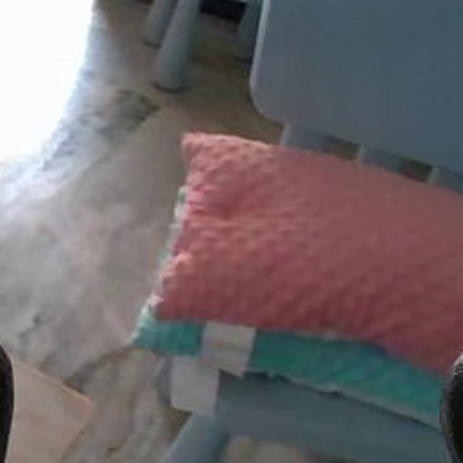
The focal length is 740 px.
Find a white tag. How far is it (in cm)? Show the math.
Position in the image: (227, 344)
Edge pixels: (202, 343), (249, 352)
Apparent size = √((249 - 202)² + (352 - 343)²) = 48 px
Actual size ≈ 4.6 cm
Depth = focal length · actual size / apparent size = 740 · 4.6 / 48 = 70.9 cm
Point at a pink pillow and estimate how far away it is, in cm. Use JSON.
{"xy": [296, 240], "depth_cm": 70.6}
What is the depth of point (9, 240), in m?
1.300
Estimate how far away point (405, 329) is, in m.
0.694
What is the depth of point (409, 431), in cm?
78.8
